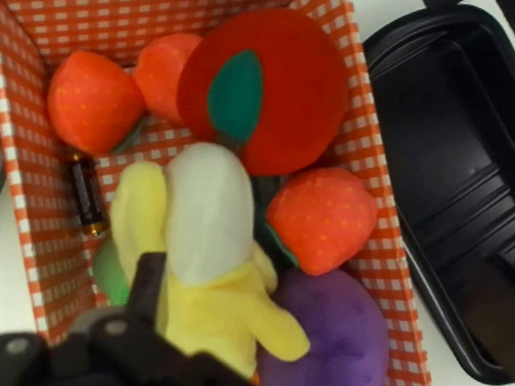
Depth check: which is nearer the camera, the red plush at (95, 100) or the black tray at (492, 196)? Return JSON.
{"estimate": "red plush"}
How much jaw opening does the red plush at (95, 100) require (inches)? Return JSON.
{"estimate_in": 2}
